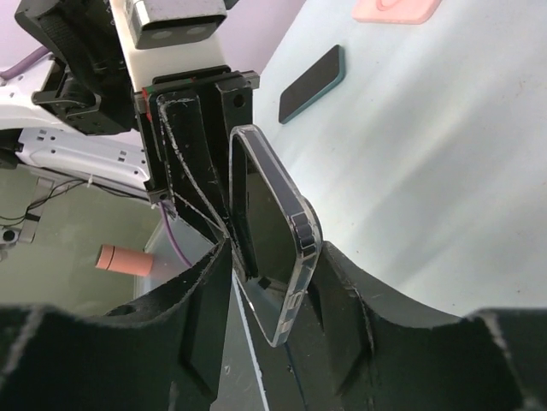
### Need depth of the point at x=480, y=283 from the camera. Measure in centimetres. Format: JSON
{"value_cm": 25.6}

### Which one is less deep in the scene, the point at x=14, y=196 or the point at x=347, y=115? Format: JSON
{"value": "point at x=347, y=115"}

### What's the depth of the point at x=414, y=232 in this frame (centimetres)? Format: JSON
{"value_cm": 31.6}

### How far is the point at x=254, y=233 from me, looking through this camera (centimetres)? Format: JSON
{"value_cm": 19.4}

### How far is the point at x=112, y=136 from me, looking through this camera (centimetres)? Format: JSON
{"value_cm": 47.8}

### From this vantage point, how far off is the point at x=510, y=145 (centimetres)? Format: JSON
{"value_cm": 27.0}

